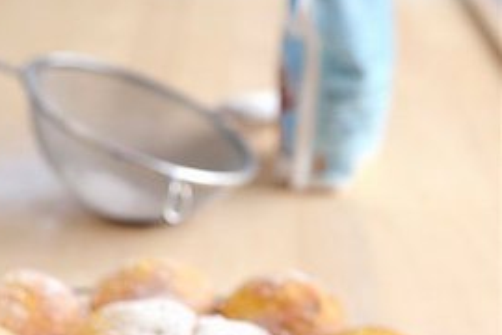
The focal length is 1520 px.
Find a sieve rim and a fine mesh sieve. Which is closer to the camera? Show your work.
Sieve rim: at (129, 151), depth ≈ 90.7 cm
Fine mesh sieve: at (129, 140), depth ≈ 101.5 cm
Compare the depths: 90.7 < 101.5
Answer: sieve rim
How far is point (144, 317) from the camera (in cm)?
67.5
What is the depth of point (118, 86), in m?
1.041
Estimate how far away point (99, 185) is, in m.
0.933
